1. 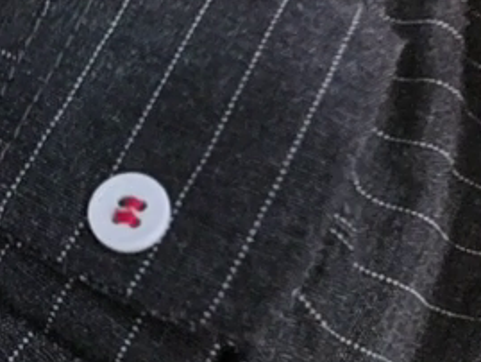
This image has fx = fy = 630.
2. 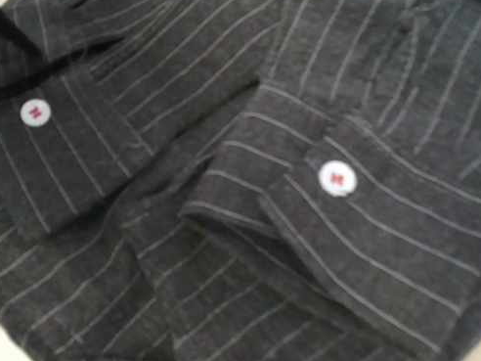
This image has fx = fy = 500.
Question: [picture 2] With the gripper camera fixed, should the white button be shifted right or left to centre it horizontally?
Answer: left

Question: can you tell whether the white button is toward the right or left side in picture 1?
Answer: left

